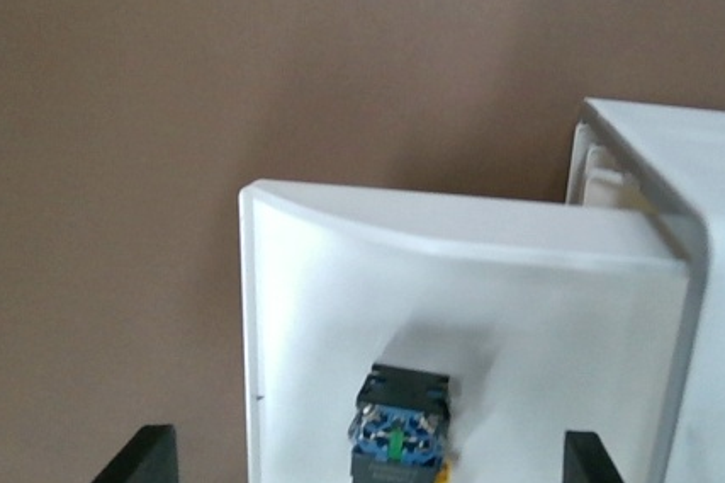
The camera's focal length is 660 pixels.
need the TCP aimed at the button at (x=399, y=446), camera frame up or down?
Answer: down
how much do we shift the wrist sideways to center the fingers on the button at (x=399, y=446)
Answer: right 0.4 cm
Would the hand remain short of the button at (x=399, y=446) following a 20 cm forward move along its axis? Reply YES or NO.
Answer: NO
